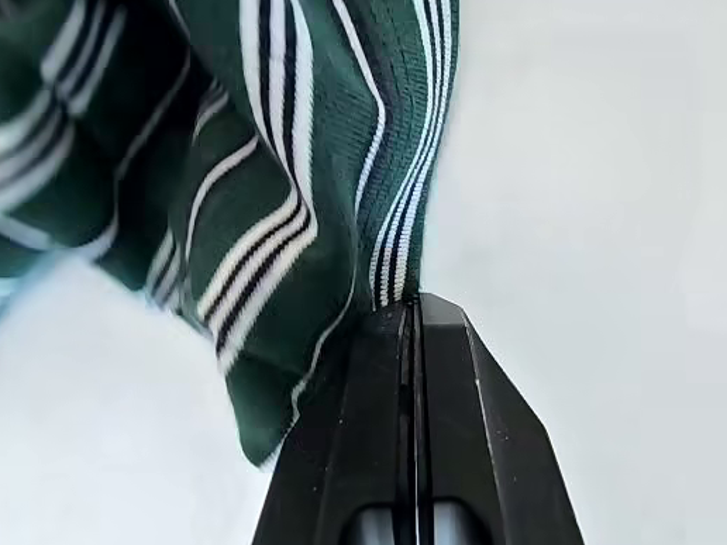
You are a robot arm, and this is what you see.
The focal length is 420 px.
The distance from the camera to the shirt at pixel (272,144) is 8 centimeters.
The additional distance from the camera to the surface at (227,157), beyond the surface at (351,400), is 3 centimeters.
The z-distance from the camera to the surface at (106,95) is 10 centimeters.
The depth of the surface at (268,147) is 9 centimeters.
